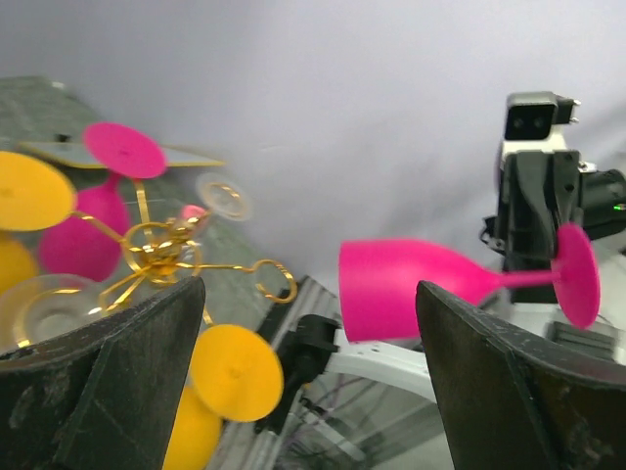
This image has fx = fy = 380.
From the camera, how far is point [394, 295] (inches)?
10.7 inches
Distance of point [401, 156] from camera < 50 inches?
yes
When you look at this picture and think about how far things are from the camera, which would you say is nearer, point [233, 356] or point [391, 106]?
point [233, 356]
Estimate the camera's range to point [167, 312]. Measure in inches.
4.5 inches
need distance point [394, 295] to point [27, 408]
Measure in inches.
9.2 inches
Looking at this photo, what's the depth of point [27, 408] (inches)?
2.4 inches
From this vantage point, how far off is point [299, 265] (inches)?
36.5 inches
